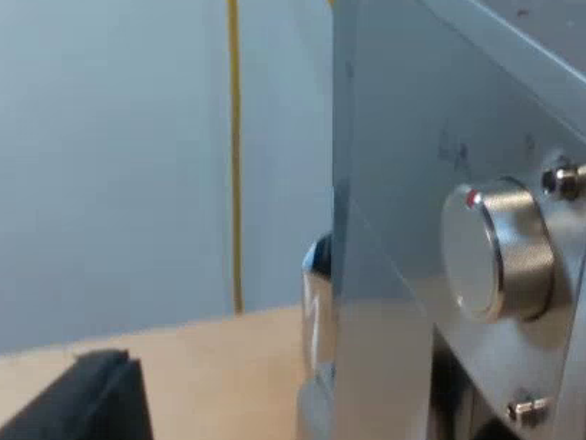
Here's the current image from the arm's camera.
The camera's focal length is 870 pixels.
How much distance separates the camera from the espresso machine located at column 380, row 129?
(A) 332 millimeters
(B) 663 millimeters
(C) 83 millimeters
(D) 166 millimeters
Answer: A
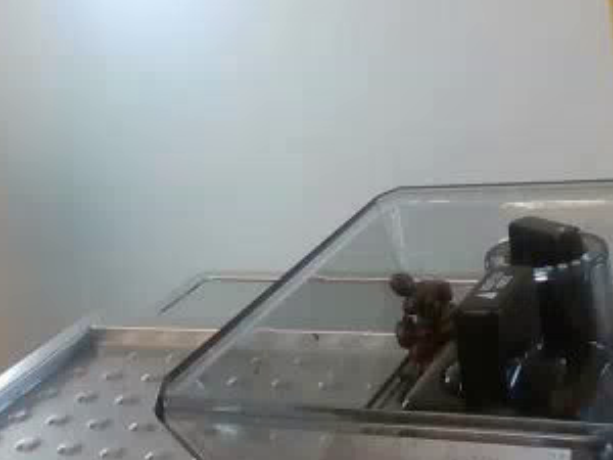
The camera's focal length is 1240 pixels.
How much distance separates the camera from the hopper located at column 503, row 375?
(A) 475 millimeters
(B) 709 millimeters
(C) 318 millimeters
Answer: C
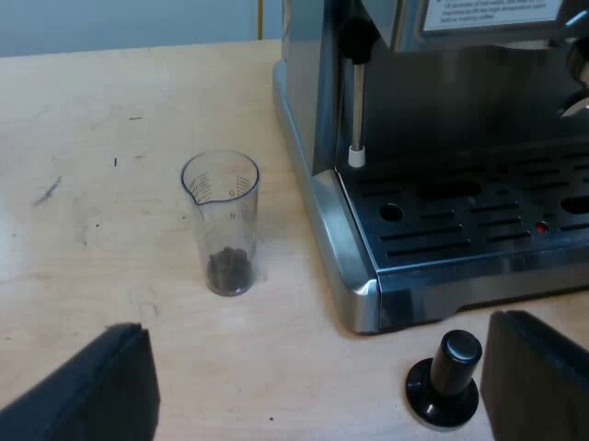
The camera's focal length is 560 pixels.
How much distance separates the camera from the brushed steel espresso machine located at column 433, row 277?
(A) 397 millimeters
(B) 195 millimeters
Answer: A
